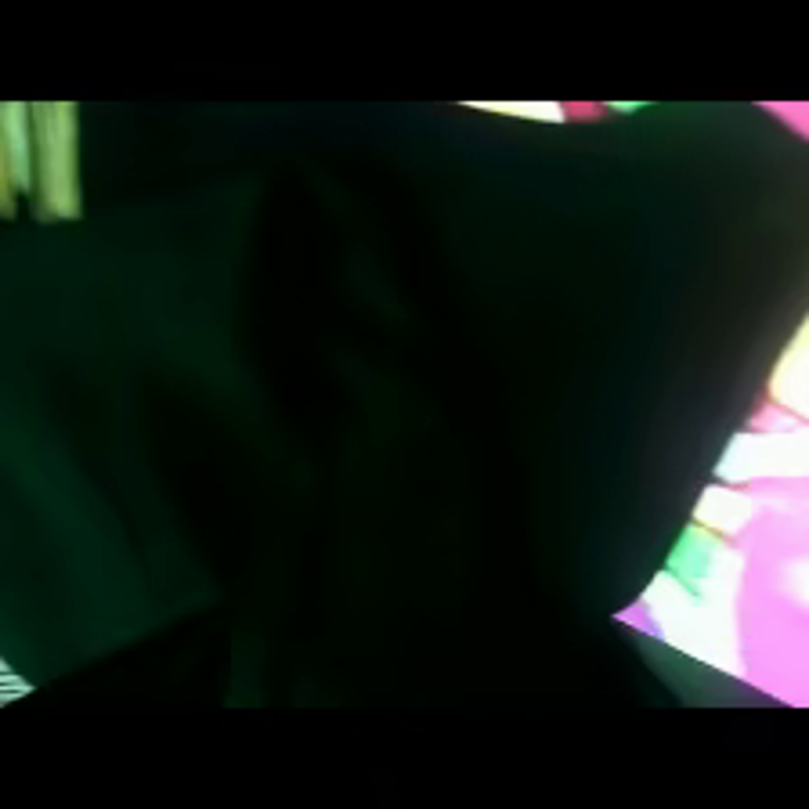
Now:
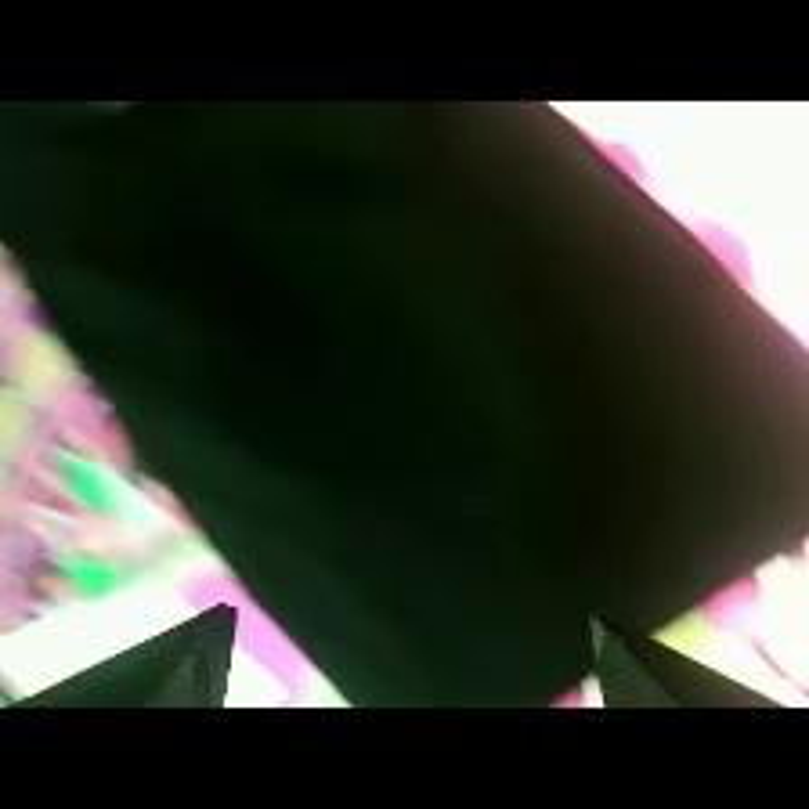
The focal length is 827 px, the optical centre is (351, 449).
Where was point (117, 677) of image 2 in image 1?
on the gripper
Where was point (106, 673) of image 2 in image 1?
on the gripper
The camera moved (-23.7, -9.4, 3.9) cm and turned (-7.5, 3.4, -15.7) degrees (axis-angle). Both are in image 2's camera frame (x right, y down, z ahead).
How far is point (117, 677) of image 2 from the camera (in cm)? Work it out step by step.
Match in image 1: it moves with the camera, so can't triangulate
Depth ≈ 12.3 cm
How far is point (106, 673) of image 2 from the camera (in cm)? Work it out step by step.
Match in image 1: it moves with the camera, so can't triangulate
Depth ≈ 12.4 cm
